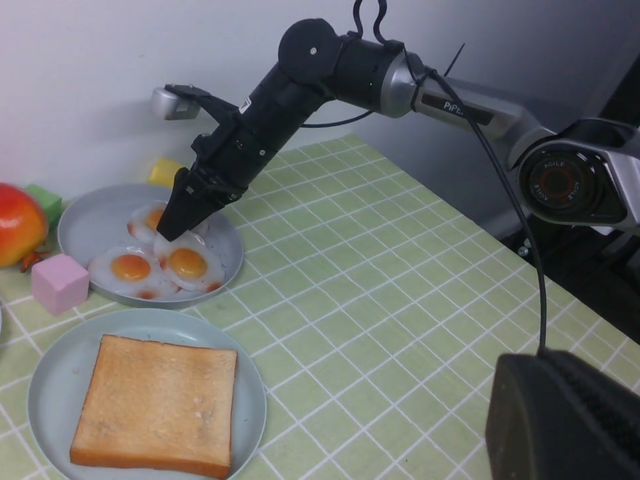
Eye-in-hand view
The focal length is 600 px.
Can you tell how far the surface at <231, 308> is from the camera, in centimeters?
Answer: 64.5
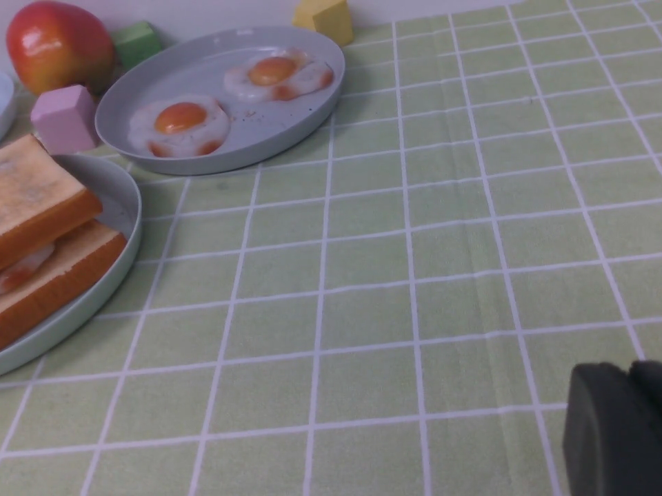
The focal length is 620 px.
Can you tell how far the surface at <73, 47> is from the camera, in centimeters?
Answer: 49.3
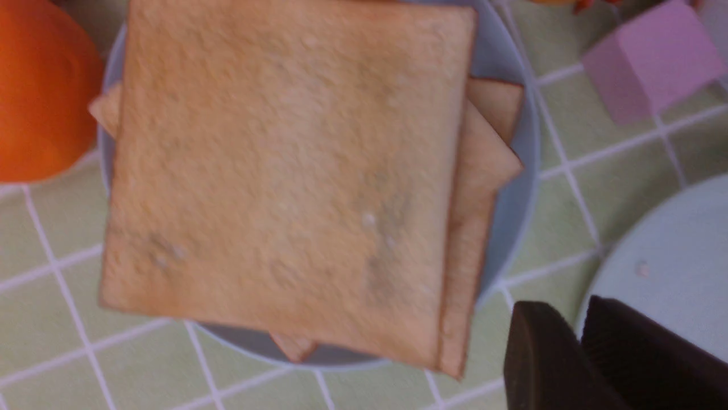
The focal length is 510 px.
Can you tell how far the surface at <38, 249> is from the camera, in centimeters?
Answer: 24.3
